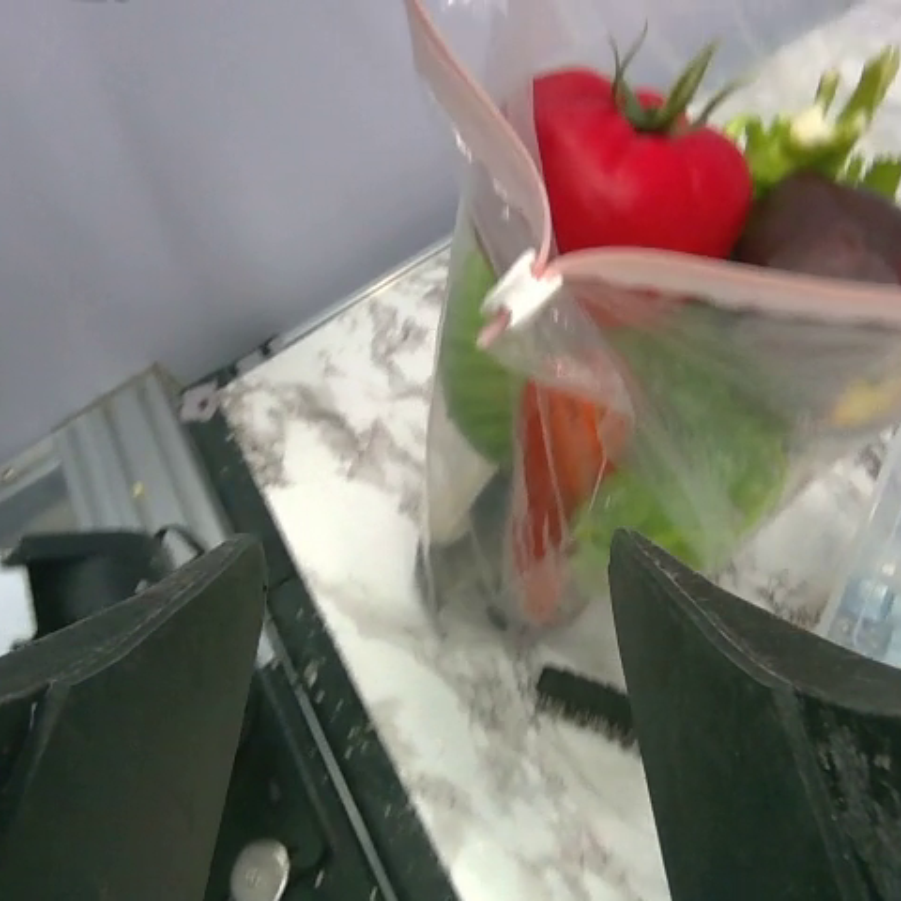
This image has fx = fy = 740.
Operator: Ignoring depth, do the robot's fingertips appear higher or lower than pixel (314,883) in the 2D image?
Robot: Higher
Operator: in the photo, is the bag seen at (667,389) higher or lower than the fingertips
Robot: Higher
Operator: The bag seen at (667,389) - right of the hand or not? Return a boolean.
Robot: True
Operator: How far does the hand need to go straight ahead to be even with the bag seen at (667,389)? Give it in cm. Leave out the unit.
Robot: 6.1
